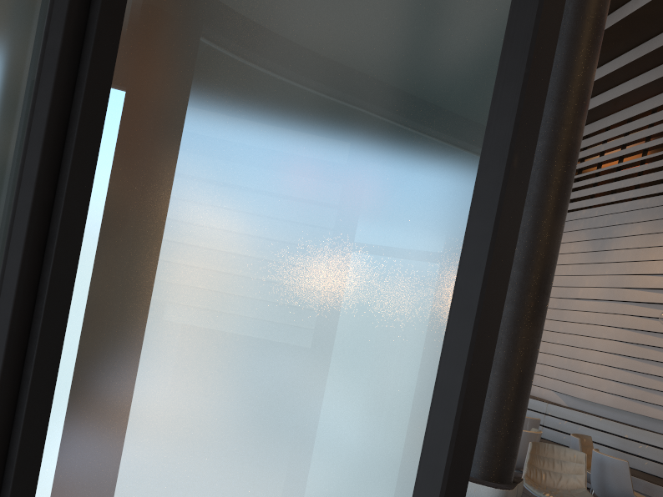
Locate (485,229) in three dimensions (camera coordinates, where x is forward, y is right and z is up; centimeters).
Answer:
(61, 12, 1)

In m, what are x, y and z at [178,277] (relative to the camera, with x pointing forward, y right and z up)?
(0.80, -0.17, -0.03)

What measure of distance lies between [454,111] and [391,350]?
0.22 meters

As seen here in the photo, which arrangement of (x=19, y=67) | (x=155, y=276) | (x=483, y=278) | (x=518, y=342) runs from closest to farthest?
(x=483, y=278) → (x=19, y=67) → (x=155, y=276) → (x=518, y=342)

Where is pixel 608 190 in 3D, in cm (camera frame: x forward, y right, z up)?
(1122, 405, 83)

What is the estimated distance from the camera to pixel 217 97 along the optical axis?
82 cm

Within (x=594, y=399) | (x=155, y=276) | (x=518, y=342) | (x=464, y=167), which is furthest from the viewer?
(x=594, y=399)

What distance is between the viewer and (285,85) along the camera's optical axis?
78 centimetres

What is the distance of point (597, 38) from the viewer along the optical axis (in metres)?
5.31

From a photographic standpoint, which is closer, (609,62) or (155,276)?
(155,276)

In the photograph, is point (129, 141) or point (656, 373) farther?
point (656, 373)

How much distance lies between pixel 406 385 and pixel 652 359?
983 cm

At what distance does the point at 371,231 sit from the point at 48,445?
1.54 feet

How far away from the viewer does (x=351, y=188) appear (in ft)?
2.38

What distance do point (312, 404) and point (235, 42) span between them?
0.40m

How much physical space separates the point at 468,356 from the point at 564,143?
491cm

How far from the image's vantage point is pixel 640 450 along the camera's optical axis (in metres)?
9.51

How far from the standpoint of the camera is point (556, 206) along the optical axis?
5.19 meters

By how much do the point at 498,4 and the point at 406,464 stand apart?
411 millimetres

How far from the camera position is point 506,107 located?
617 millimetres

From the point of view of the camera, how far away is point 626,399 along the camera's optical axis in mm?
9862

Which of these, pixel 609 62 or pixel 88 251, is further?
pixel 609 62

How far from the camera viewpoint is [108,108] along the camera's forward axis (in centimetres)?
87
